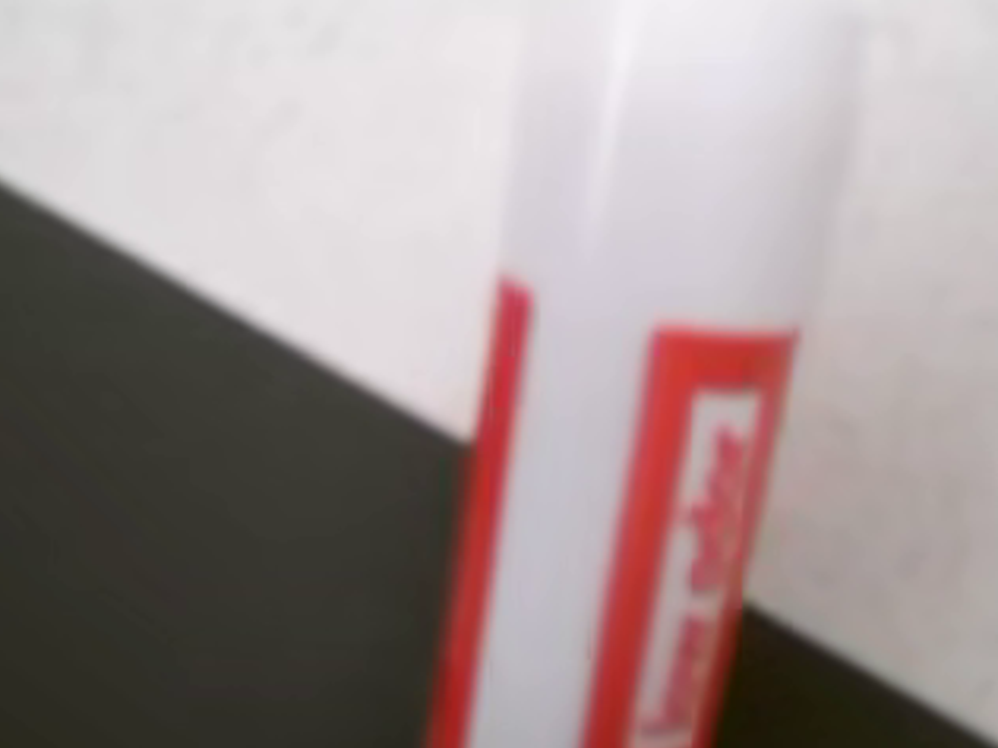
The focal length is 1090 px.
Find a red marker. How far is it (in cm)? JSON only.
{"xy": [686, 93], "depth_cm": 4.4}
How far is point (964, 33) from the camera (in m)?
0.065
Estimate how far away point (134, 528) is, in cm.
7.1
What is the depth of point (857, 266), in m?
0.068
